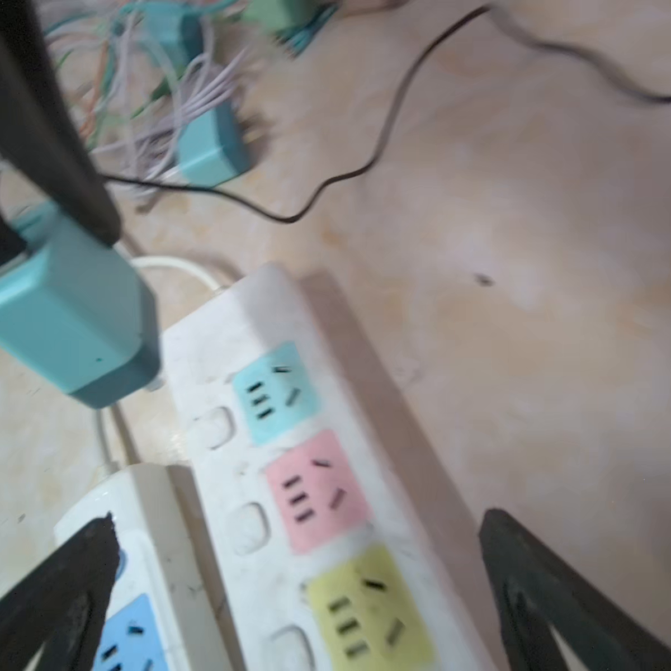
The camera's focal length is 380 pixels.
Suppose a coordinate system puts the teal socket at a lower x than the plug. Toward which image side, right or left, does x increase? Left
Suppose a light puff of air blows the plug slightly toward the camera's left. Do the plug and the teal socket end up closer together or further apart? Further apart
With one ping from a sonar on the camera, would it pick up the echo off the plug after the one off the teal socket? No
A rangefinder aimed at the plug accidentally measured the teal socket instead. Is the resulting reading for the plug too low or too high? Too high
